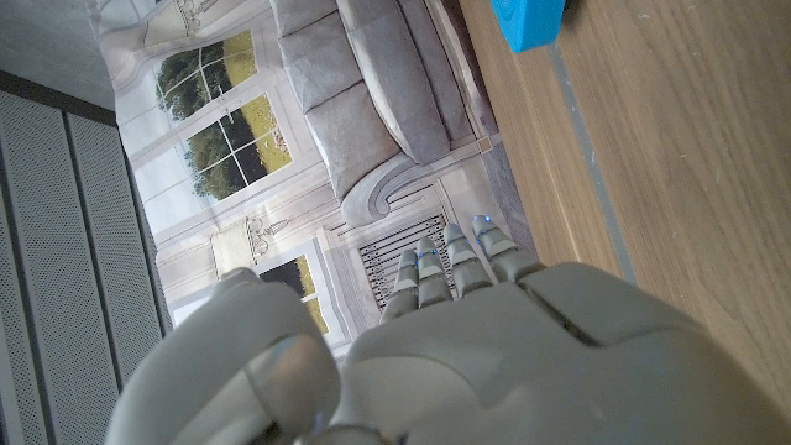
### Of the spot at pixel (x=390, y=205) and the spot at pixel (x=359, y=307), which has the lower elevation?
spot at pixel (x=390, y=205)

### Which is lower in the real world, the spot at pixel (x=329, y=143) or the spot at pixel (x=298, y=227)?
spot at pixel (x=329, y=143)

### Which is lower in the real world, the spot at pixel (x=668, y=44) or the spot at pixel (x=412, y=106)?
spot at pixel (x=668, y=44)

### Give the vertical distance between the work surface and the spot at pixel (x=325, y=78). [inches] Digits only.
12

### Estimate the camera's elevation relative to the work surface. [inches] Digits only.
6

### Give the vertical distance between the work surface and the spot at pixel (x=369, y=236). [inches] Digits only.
12

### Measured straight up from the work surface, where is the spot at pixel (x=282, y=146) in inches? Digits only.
17

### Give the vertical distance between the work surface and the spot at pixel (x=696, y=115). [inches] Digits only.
0

